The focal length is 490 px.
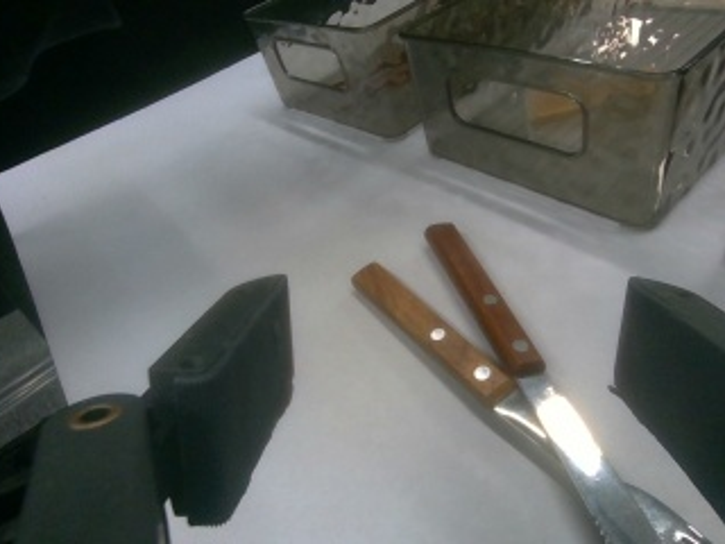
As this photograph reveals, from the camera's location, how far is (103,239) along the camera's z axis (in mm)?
350

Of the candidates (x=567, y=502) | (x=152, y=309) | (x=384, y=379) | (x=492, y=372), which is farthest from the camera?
(x=152, y=309)

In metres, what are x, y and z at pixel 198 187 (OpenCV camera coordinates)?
(-0.117, -0.061, 0.367)

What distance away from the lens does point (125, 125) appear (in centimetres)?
49.3

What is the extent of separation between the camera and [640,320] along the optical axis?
0.087m

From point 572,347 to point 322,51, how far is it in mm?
255

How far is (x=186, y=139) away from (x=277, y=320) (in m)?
0.388

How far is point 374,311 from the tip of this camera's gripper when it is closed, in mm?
122

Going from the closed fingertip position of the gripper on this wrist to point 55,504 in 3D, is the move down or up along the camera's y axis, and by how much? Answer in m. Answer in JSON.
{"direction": "down", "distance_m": 0.017}

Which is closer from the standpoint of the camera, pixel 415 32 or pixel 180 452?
pixel 180 452

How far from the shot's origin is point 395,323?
0.214 metres

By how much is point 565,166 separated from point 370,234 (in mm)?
108

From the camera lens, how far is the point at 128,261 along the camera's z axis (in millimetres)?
320

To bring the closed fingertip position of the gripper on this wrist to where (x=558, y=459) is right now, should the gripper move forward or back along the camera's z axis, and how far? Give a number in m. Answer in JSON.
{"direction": "forward", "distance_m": 0.046}

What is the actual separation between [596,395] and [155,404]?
6.12 inches

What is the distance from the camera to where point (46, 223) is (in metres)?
0.388

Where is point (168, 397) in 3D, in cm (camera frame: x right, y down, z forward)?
(-2.5, 1.6, 6.6)

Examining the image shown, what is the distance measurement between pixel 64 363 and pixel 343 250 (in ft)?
0.505

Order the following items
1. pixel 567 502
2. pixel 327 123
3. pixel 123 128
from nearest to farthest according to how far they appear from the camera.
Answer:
pixel 567 502
pixel 327 123
pixel 123 128

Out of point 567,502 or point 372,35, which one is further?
point 372,35

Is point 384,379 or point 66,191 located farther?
point 66,191

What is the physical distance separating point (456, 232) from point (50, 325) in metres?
0.233

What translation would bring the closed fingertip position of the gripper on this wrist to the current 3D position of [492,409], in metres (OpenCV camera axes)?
(0.027, 0.042, 0.060)

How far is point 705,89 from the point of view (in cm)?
18.8

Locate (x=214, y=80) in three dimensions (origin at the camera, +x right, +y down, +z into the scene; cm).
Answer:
(-15.2, -19.8, 52.4)

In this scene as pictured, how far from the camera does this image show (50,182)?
440 mm

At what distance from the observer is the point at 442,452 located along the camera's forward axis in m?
0.174
